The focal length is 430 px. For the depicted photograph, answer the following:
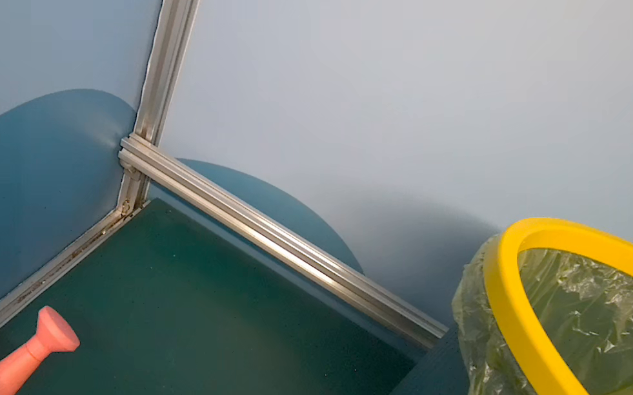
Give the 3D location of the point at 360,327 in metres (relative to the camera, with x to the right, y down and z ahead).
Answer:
(0.059, 0.182, 0.669)

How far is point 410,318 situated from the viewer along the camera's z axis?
59.3cm

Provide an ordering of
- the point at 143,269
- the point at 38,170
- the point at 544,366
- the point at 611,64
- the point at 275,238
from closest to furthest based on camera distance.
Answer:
the point at 544,366 → the point at 38,170 → the point at 611,64 → the point at 143,269 → the point at 275,238

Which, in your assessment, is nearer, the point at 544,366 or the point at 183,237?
the point at 544,366

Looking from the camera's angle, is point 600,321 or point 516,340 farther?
point 600,321

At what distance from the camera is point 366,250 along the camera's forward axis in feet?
2.009

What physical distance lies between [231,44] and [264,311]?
0.322 meters

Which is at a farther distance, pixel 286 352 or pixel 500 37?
pixel 286 352

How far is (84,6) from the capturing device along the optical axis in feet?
1.279

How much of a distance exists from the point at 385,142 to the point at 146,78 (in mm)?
304

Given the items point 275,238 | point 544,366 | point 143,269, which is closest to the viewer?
point 544,366

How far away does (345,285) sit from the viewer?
1.939 ft

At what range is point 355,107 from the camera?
1.789 feet

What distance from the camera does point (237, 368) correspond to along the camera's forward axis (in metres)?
0.501

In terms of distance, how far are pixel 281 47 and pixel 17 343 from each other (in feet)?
1.382

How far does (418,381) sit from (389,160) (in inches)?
10.27

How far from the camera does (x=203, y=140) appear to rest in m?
0.600

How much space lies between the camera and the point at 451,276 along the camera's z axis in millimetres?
601

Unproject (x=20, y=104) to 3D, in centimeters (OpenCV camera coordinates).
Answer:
(-26.4, -8.2, 35.2)

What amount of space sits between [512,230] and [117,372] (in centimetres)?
37.0

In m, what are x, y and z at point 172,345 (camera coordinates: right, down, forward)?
(-0.165, 0.162, 0.473)

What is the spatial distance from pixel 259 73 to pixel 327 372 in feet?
1.181

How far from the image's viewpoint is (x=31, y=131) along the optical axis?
379 mm
